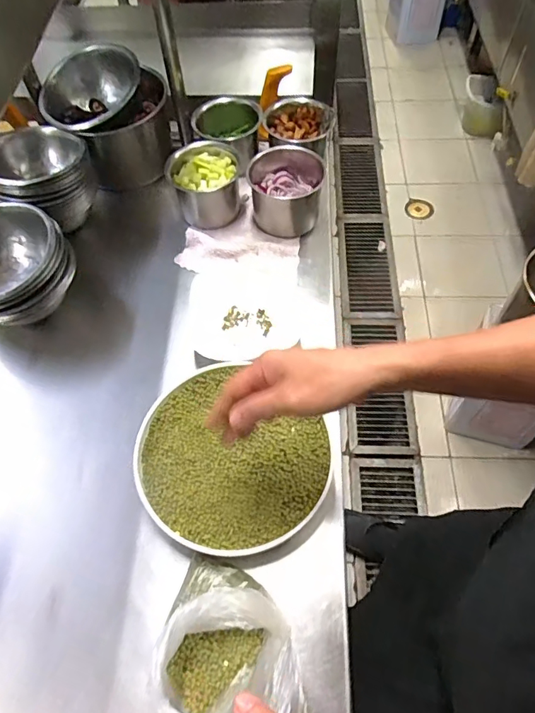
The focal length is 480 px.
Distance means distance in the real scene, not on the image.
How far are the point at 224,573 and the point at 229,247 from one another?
0.47 meters

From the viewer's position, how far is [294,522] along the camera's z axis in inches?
20.33

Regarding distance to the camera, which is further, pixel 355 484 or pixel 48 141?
pixel 355 484

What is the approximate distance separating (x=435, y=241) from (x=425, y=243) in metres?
0.04

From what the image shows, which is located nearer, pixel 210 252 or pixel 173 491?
pixel 173 491

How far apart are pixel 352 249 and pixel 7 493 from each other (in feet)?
5.16

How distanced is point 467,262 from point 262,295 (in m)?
1.48

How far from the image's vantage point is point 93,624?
1.718 ft

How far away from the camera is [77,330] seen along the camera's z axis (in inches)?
28.21

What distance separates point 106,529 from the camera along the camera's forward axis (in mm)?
586

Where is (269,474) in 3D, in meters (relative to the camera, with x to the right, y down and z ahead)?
(0.002, 0.131, 0.533)

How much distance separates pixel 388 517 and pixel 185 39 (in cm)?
128.4

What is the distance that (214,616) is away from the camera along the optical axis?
0.45 metres

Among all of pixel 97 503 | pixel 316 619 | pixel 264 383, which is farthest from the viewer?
pixel 97 503

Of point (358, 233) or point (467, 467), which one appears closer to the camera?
point (467, 467)

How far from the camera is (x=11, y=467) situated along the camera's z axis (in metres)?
0.62

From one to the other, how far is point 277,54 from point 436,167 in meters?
1.24

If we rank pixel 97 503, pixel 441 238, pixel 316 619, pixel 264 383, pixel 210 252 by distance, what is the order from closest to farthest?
1. pixel 264 383
2. pixel 316 619
3. pixel 97 503
4. pixel 210 252
5. pixel 441 238

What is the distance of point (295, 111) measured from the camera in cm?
82.7

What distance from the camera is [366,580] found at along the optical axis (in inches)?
50.41

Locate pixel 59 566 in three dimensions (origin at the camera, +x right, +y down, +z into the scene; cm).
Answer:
(-24.5, 24.7, 56.2)

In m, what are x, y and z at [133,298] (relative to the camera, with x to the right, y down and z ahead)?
(-0.207, -0.089, 0.736)

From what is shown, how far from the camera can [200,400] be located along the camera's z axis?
23.60 inches
